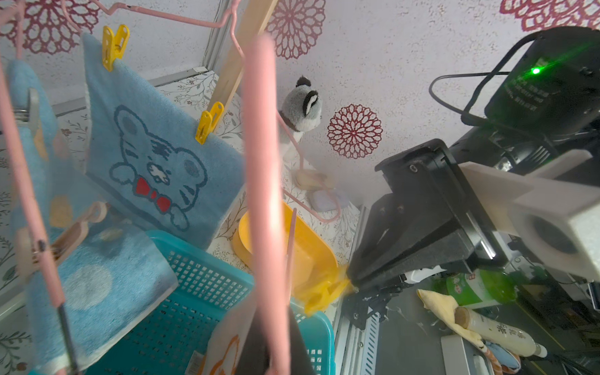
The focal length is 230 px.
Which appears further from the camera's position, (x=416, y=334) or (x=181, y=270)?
(x=416, y=334)

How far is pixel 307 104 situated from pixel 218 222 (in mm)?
355

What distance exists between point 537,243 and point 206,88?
0.749 metres

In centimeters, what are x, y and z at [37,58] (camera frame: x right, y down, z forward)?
(-45.9, -21.3, 35.6)

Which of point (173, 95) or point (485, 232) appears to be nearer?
point (485, 232)

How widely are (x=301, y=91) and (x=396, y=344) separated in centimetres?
65.9

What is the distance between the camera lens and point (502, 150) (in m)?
0.198

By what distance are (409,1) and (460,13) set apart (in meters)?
0.113

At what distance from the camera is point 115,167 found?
0.345 meters

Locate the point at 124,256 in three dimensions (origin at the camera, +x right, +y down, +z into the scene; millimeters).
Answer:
(-220, 81, 266)

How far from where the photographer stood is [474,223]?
158 mm

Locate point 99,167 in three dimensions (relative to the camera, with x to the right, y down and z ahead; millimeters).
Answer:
(-338, -31, 352)

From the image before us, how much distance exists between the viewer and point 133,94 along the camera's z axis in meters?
0.261

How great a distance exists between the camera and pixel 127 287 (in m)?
0.244

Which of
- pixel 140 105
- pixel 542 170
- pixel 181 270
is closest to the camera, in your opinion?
pixel 542 170

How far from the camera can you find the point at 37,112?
176 millimetres

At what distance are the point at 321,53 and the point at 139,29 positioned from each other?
462 millimetres

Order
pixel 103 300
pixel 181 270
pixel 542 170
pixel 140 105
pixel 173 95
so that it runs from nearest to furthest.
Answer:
pixel 542 170 → pixel 103 300 → pixel 140 105 → pixel 181 270 → pixel 173 95

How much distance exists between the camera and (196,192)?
12.87 inches

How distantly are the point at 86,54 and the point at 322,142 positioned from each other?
65.4cm

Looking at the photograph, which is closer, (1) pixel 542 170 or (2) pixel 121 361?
(1) pixel 542 170

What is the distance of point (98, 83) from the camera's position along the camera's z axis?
0.261 meters

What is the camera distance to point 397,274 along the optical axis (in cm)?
16.6
